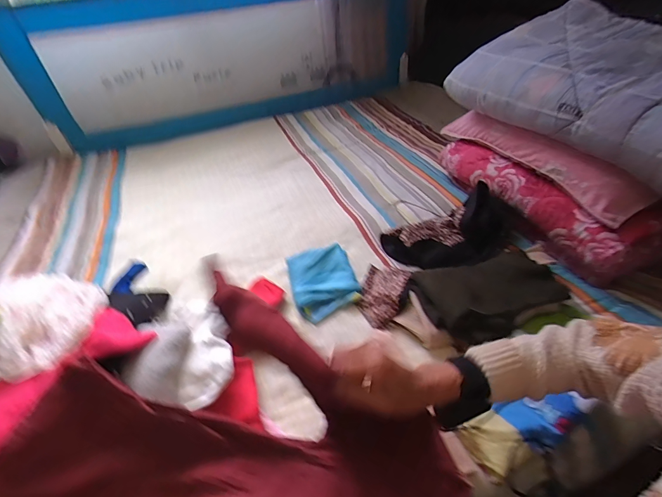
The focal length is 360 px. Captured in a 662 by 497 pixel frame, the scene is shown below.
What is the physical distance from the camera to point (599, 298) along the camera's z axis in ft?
2.521

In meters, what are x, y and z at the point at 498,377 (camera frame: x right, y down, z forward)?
(0.189, 0.145, 0.405)

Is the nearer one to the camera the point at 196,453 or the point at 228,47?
the point at 196,453

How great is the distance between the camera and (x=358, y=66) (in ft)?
5.353

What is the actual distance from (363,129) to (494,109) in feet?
2.127

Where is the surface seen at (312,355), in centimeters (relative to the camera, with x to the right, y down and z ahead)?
(-1.9, 11.5, 38.4)

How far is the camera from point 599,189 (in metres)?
0.764

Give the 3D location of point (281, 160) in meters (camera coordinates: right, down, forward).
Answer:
(-0.188, -0.332, 1.360)

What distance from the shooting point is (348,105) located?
1.639 metres

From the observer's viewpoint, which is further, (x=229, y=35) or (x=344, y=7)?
(x=344, y=7)

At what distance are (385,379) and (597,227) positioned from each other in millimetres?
658

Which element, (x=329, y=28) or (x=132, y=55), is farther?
(x=329, y=28)

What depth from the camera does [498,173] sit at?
0.948 m

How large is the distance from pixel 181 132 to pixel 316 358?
1.488 m

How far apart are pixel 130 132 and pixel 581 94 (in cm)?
154.5

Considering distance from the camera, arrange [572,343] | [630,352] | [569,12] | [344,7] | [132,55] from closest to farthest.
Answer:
[630,352], [572,343], [569,12], [132,55], [344,7]

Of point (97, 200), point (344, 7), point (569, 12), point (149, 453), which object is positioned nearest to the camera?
point (149, 453)

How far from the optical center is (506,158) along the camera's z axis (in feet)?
3.152

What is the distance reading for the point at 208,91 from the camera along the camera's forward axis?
150.1 centimetres

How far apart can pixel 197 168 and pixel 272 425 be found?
1037 mm

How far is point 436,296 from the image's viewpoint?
716 millimetres

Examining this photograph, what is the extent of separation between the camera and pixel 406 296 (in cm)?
79.8

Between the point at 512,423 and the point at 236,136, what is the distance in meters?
1.424
